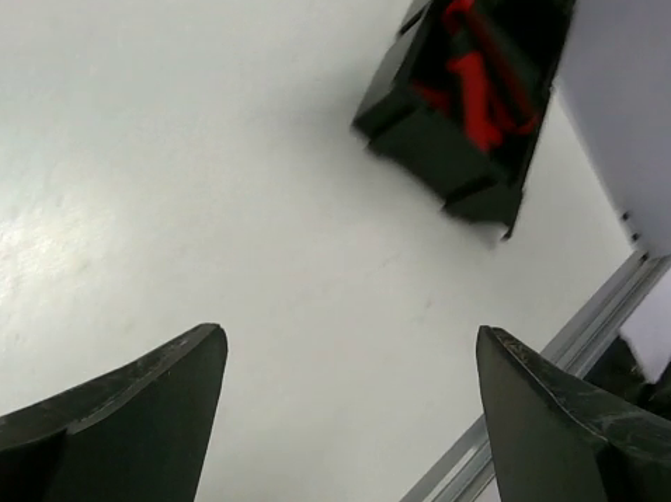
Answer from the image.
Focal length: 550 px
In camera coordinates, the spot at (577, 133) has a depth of 63.8cm.
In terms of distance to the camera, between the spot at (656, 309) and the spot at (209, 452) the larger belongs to the spot at (656, 309).
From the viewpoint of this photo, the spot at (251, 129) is 41.0cm away.
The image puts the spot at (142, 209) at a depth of 35.5cm.
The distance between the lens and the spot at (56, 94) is 34.6cm.
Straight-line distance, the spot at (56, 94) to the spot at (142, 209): 8.4cm.
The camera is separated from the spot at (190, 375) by 12.4cm.
